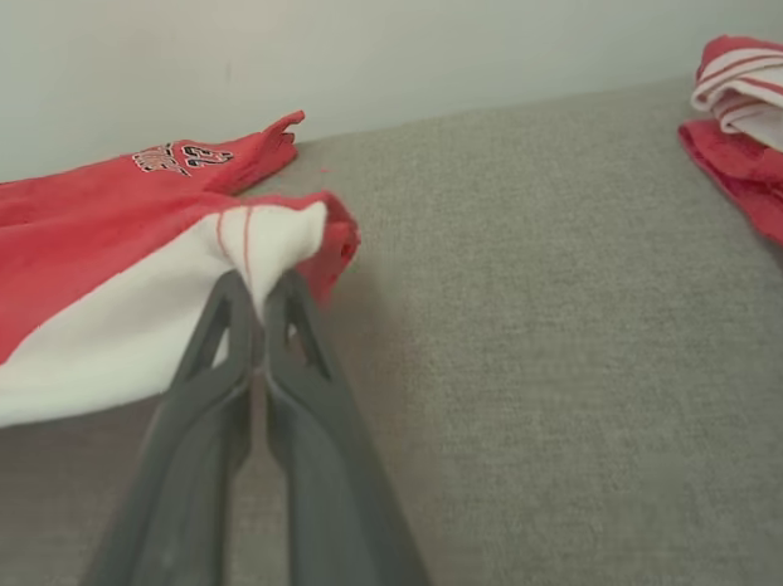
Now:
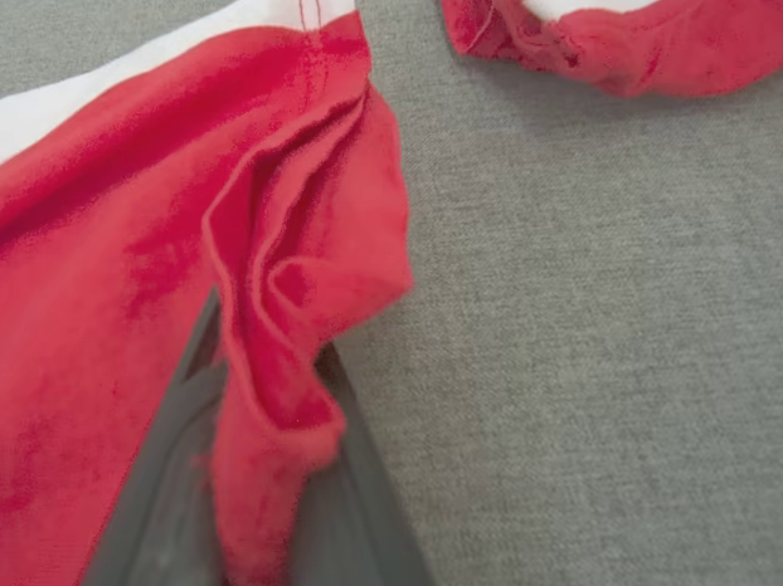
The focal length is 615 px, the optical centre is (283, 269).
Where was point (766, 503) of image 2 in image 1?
out of view
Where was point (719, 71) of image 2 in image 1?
out of view
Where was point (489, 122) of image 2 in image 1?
out of view
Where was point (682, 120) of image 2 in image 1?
out of view
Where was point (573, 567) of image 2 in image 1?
out of view
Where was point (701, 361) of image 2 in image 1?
out of view
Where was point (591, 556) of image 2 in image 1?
out of view
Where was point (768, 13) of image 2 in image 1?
out of view
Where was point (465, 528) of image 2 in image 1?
out of view
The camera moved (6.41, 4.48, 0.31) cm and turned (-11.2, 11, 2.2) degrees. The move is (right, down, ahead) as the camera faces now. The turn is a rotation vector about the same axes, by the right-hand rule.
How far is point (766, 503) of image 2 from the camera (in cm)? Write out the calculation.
Match in image 1: out of view, so can't triangulate
Depth by eye ≈ 10.8 cm
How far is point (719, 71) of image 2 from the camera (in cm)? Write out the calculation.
Match in image 1: out of view, so can't triangulate
Depth by eye ≈ 14.6 cm
